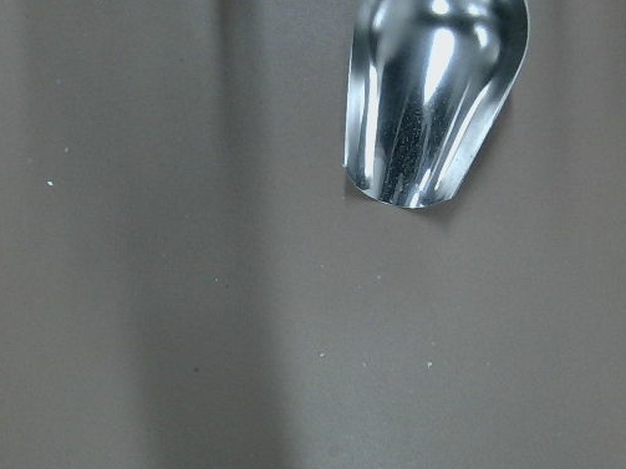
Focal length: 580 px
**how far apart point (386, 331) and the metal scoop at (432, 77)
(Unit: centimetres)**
15.5

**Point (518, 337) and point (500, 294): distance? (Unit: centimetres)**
2.9

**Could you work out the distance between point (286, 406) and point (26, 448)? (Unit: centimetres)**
16.6

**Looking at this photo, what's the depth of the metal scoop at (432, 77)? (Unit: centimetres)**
33.1

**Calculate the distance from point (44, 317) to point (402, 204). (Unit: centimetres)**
23.3

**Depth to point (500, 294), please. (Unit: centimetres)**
35.1

